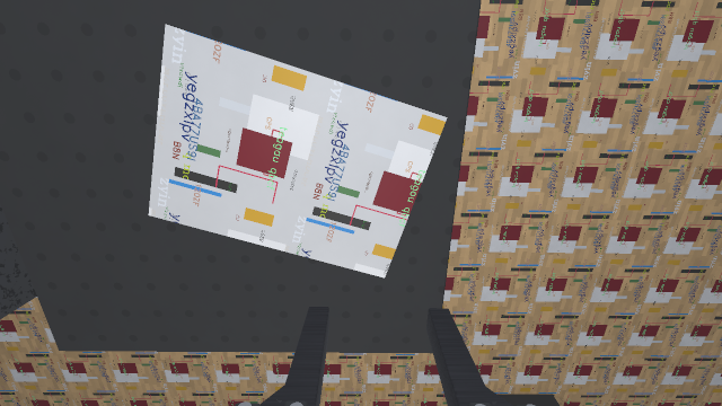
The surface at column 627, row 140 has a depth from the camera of 1.28m.
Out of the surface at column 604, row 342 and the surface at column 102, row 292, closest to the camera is the surface at column 102, row 292.
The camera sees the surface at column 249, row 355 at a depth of 1.65m.
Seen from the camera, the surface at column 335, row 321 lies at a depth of 0.42m.
